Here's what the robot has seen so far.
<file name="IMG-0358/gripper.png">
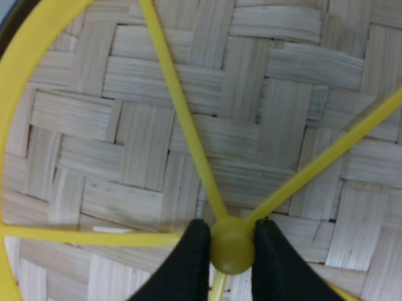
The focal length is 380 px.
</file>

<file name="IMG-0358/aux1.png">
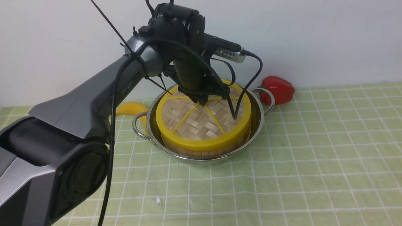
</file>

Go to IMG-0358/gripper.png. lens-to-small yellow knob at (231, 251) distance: 113 millimeters
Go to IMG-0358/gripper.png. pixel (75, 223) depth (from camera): 132 millimeters
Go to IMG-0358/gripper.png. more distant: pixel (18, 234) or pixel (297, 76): Pixel (18, 234)
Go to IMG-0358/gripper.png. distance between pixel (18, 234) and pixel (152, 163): 65 millimeters
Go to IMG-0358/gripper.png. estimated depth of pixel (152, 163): 124 millimeters
